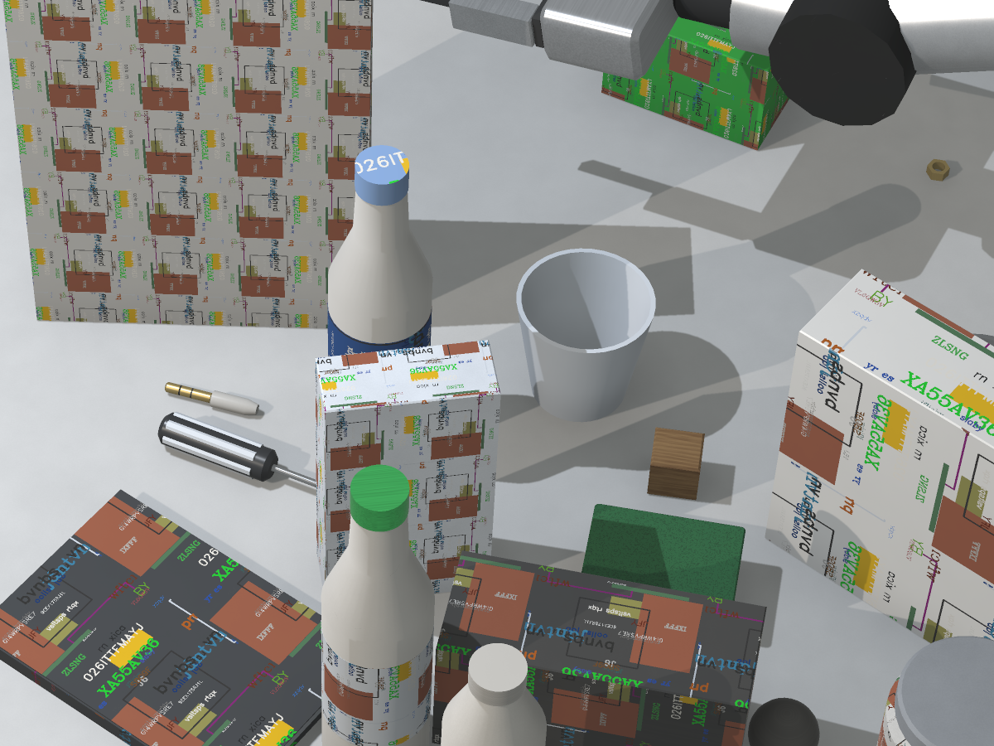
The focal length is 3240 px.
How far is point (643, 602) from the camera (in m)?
1.77
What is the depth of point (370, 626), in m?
1.69
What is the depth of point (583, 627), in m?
1.76
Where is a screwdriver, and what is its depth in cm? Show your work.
Location: (223, 448)
Endpoints: (231, 472), (245, 437)
Size in pixels = √((245 − 231)² + (472 − 437)²) = 38 px
Actual size ≈ 2.2 cm
Distance = focal length × actual size ÷ size in pixels = 3240 × 2.2 ÷ 38 = 187.6 cm
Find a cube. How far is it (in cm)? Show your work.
Location: (675, 463)
Endpoints: (671, 496), (680, 430)
Size in pixels = √((680 − 671)² + (496 − 430)²) = 67 px
Actual size ≈ 3.9 cm
Distance = focal length × actual size ÷ size in pixels = 3240 × 3.9 ÷ 67 = 188.6 cm
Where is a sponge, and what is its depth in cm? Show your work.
Location: (664, 551)
Endpoints: (589, 536), (740, 564)
Size in pixels = √((740 − 589)² + (564 − 536)²) = 154 px
Actual size ≈ 8.8 cm
Distance = focal length × actual size ÷ size in pixels = 3240 × 8.8 ÷ 154 = 185.1 cm
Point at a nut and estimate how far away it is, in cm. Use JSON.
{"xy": [938, 166], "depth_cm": 211.9}
